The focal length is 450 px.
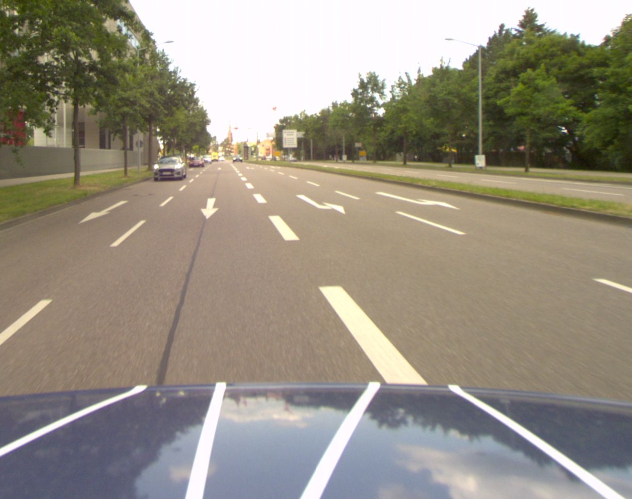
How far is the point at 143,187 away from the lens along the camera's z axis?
21509 mm

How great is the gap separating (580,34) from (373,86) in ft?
75.8

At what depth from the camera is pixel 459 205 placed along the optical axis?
529 inches

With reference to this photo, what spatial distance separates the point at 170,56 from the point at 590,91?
109ft

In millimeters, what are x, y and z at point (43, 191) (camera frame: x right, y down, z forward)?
(-11683, -2259, 17494)

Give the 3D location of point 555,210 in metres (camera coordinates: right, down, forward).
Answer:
(5.01, -0.97, 11.16)

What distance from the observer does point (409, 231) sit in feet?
31.2

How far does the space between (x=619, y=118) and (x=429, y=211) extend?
26388 mm

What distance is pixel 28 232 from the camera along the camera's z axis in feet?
30.6

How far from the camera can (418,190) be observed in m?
17.4

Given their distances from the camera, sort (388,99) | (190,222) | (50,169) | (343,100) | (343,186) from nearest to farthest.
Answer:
(190,222)
(343,186)
(50,169)
(388,99)
(343,100)

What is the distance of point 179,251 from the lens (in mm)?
7709

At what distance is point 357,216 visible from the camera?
1146cm

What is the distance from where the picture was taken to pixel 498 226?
10.1m

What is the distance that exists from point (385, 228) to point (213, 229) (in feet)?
11.7

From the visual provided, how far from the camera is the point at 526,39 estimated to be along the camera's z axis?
4782cm

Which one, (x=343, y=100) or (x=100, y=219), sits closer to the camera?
(x=100, y=219)

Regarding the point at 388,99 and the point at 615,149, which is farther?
the point at 388,99

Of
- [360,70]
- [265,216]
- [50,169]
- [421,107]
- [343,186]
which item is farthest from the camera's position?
[360,70]

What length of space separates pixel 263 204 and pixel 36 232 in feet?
22.1

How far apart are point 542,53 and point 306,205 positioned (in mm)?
36054

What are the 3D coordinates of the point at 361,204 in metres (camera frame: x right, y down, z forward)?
(1.20, -1.35, 13.75)

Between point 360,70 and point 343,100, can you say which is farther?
point 343,100
